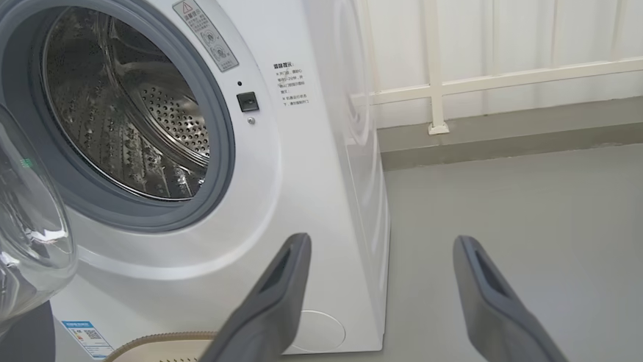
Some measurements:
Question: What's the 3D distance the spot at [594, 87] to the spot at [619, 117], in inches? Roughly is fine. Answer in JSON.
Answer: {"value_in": 6}

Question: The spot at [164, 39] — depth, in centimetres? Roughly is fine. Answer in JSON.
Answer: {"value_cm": 39}

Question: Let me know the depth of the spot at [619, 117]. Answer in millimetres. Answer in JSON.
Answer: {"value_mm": 1039}

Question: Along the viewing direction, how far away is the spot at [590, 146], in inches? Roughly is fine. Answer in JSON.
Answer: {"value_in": 41}

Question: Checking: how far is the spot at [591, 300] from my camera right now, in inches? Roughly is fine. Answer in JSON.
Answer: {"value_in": 22}

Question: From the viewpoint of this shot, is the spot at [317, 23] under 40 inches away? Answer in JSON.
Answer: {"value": true}

